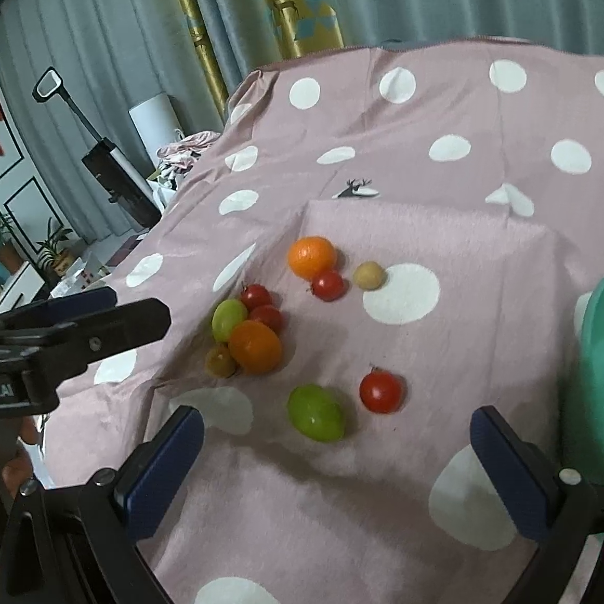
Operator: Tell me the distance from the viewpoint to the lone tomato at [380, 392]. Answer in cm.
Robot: Around 19.9 cm.
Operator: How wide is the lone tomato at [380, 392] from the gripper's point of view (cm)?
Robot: Probably around 3.1 cm.
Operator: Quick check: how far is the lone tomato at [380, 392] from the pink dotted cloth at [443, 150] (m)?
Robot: About 0.418 m.
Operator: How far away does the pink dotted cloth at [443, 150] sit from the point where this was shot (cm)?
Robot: Somewhere near 43.9 cm.
